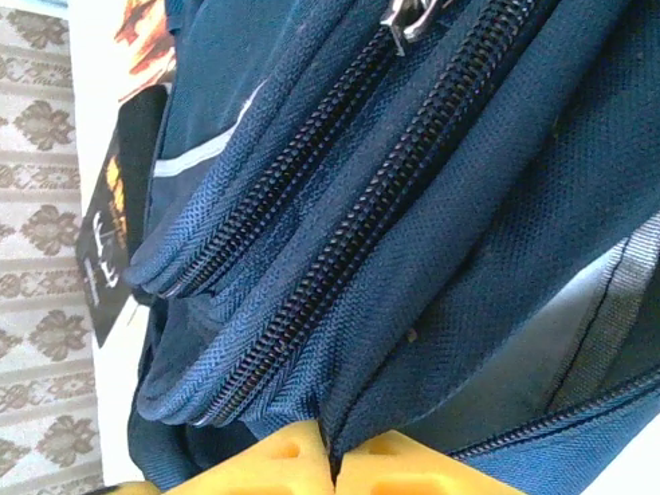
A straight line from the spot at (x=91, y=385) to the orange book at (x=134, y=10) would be 20 in long.
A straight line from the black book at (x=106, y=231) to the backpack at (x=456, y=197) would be 21 in long.
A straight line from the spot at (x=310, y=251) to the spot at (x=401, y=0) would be 2 in long.
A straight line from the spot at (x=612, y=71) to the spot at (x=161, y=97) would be 14 in long.
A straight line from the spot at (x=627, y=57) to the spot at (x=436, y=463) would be 3 in long.
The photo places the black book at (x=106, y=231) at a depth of 21 in.
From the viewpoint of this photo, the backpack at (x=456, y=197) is 3 in away.
